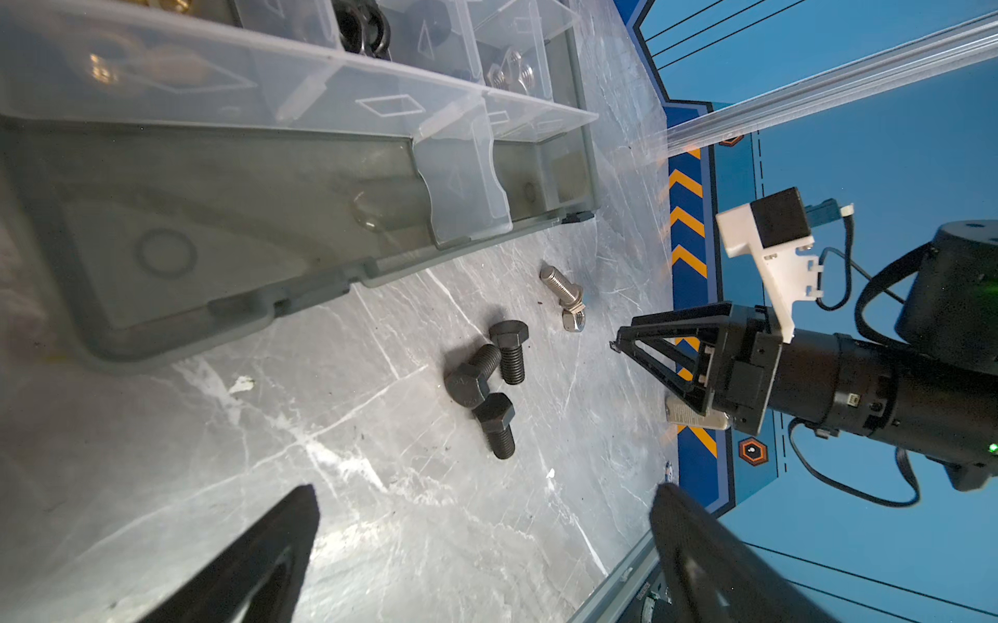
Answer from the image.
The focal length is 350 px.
1. How much left-right adjustment before the fingers are lined up with the black bolt at pixel 511,332 in centimeters? Answer in JSON. Count left as positive.
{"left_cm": -2.0}
2. Along the direction of approach, how far does the black bolt at pixel 511,332 lie ahead of the tips in centimeters? Answer in JSON.
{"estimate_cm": 14.4}
